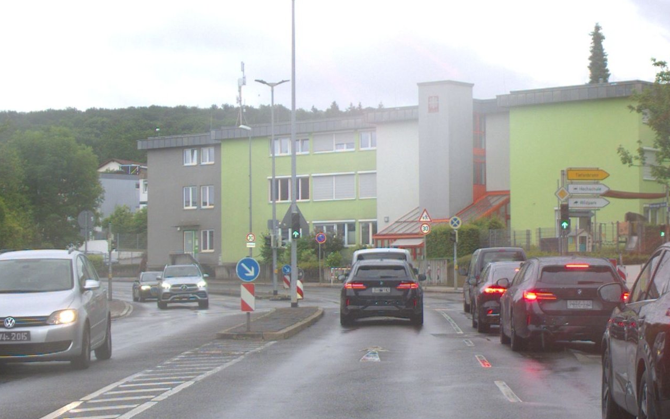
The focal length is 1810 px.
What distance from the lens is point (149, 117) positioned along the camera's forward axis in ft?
106

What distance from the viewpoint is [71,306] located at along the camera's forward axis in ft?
75.7

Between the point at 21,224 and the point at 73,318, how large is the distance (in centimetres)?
2781

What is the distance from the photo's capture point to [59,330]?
75.3 ft

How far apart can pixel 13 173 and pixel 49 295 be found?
35.1 metres

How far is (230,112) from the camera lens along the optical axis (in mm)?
32357

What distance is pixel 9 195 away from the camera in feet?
165

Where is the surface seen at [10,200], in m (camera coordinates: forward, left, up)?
(49.79, 8.96, 0.24)

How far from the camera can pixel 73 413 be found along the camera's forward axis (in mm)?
16141

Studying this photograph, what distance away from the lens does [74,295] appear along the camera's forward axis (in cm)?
2352

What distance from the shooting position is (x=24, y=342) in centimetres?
2287

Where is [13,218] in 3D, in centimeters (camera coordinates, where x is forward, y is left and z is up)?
(4968, 883, -24)

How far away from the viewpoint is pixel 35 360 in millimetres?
22876

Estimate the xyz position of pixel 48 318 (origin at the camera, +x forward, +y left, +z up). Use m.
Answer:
(23.03, 3.65, -1.39)
